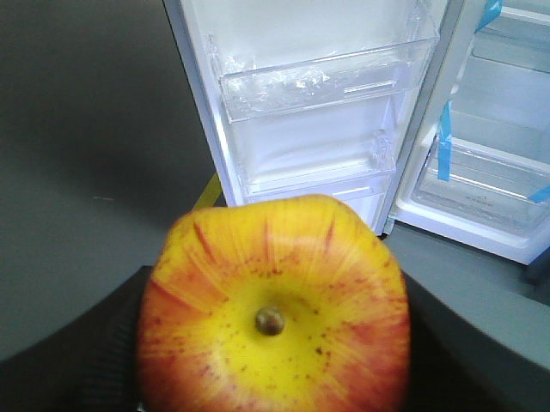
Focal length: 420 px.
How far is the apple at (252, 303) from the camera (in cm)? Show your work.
True span ≈ 5.9 cm
Edge pixels: (143, 303), (406, 303)
Span in the image = 406 - 143 = 263 px
Distance = focal length × true span / span in the image = 420 × 5.9 / 263 = 9.4 cm
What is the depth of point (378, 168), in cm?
82.3
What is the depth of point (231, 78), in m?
0.499
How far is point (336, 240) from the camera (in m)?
0.096
